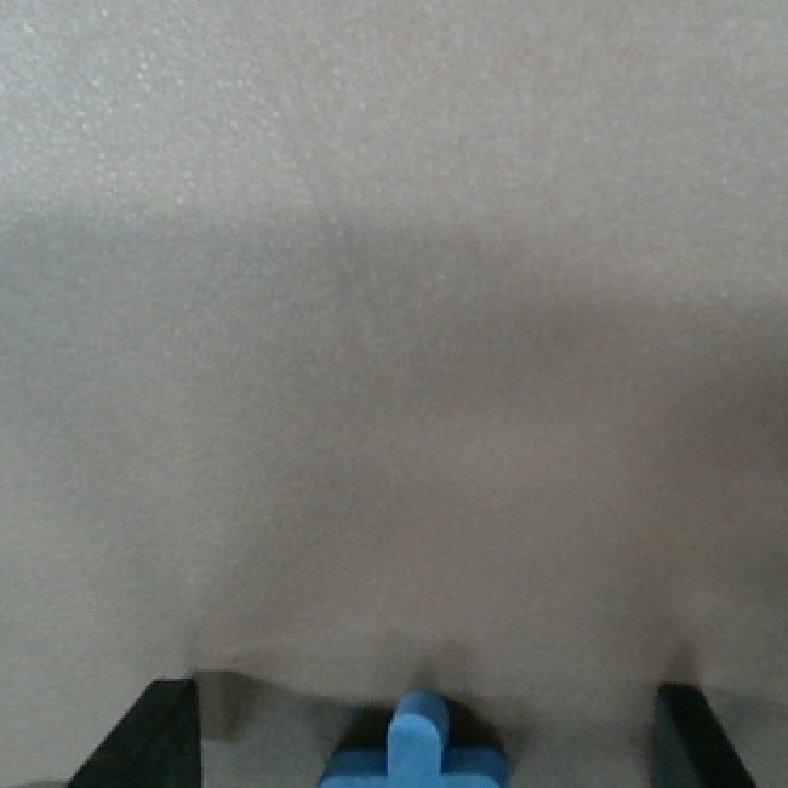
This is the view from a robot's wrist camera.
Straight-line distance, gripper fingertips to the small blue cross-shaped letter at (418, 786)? 21mm
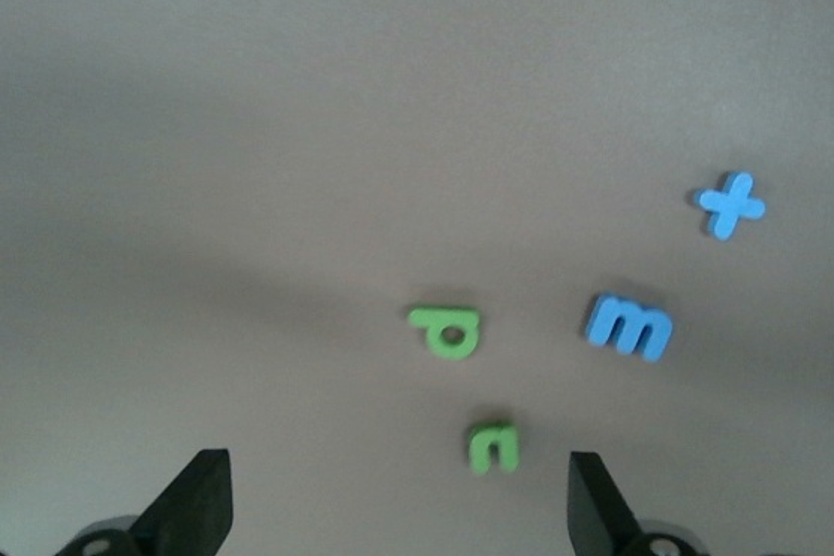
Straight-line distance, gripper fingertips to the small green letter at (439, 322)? 114mm
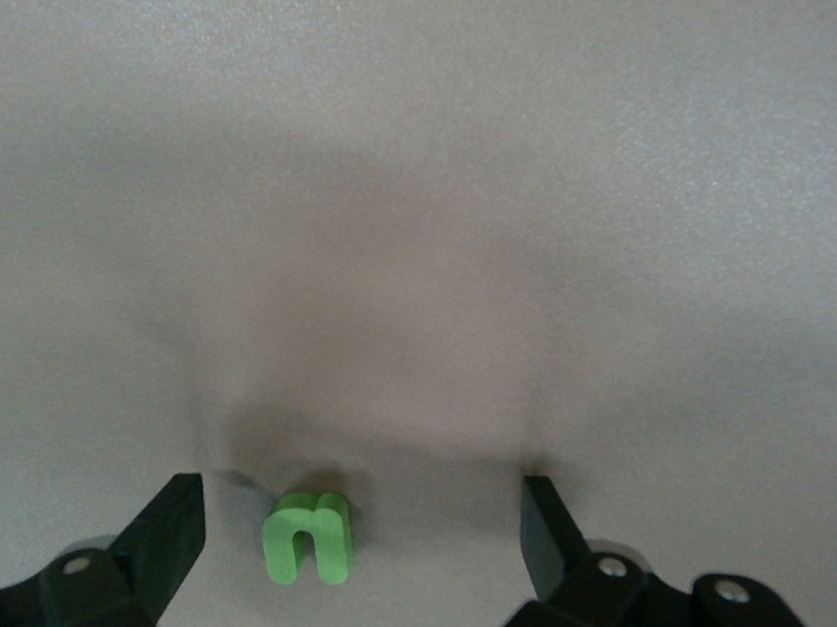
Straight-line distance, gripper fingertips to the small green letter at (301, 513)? 25mm
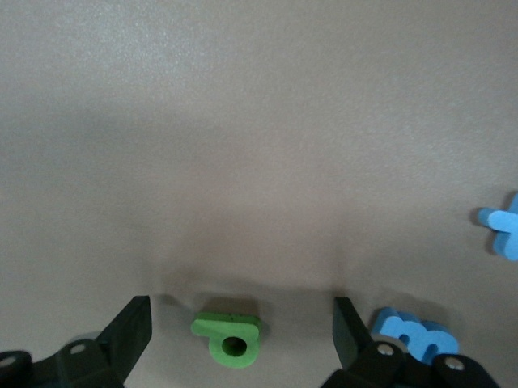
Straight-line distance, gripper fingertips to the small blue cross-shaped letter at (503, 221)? 128mm
